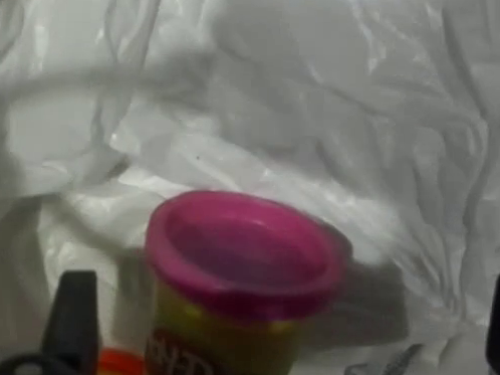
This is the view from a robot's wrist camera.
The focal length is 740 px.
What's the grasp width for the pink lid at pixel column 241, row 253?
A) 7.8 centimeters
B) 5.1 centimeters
B
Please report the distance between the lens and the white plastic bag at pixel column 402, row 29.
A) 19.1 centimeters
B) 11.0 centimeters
A
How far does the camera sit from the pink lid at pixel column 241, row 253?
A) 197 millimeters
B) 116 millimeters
A
